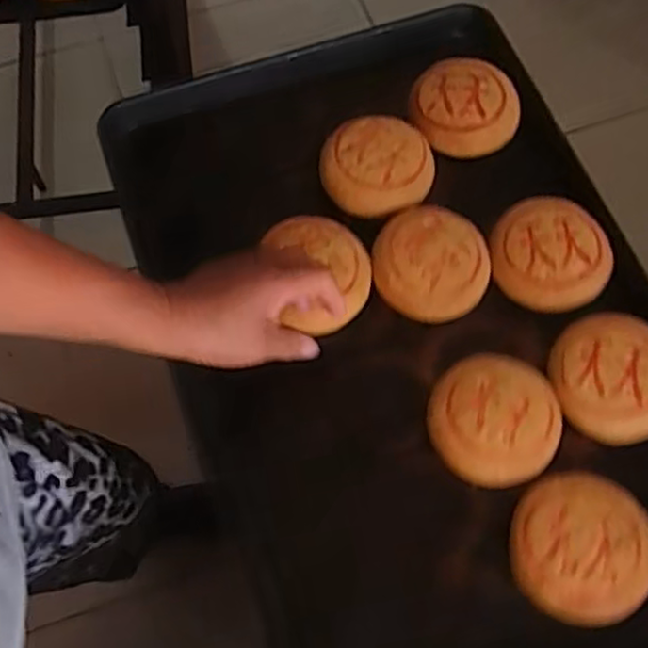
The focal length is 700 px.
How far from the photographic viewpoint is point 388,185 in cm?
63.3

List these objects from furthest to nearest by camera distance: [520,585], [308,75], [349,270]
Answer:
[308,75]
[349,270]
[520,585]

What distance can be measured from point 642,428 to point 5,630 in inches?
19.15

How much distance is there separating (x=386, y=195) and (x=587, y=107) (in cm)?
121.0

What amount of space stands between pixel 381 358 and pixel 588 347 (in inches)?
6.51

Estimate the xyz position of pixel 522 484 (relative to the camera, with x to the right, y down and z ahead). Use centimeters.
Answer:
(15.5, 12.7, 55.3)

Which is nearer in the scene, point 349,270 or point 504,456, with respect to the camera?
point 504,456

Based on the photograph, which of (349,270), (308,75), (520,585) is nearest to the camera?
(520,585)

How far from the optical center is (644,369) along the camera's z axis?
56.1 cm

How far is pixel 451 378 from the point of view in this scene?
557 millimetres

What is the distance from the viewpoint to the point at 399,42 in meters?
0.70

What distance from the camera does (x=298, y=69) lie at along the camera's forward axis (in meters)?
0.69

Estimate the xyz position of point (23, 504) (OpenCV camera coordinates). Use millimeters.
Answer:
(-249, 150, 560)

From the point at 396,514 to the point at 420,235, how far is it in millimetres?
236

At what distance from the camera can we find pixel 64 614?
1.14m

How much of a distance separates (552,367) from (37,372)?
41.85 inches

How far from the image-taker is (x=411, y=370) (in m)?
0.60

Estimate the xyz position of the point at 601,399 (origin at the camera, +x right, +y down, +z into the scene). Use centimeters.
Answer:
(21.5, 6.0, 55.6)

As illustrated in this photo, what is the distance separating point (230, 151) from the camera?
2.397 feet

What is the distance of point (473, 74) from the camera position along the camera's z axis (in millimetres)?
668

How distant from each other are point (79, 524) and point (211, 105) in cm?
43.2

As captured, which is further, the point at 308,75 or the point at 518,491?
the point at 308,75

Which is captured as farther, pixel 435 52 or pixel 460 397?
pixel 435 52
